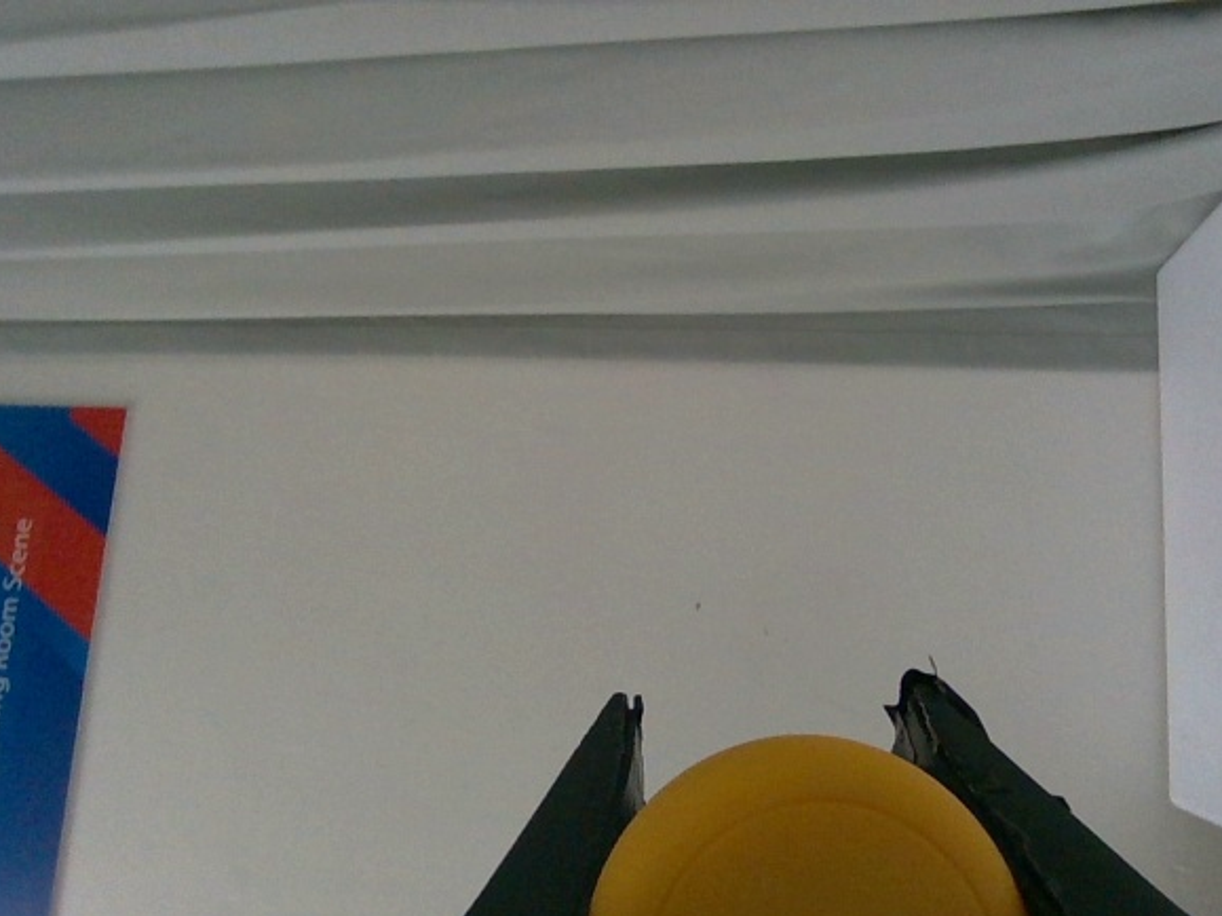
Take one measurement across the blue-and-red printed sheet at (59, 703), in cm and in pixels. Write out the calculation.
Actual size ≈ 48.8 cm
Edges: (59, 408), (59, 870)
Size in the image = 870 - 408 = 462 px
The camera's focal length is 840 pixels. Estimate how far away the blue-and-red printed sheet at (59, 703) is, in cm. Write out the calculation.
Distance from the camera = focal length * actual size / size in the image = 840 * 48.8 / 462 = 88.7 cm
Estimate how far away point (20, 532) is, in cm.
90.4
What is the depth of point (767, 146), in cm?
53.1
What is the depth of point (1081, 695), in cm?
72.1
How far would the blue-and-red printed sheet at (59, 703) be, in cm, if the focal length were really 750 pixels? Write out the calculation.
Distance from the camera = focal length * actual size / size in the image = 750 * 48.8 / 462 = 79.2 cm
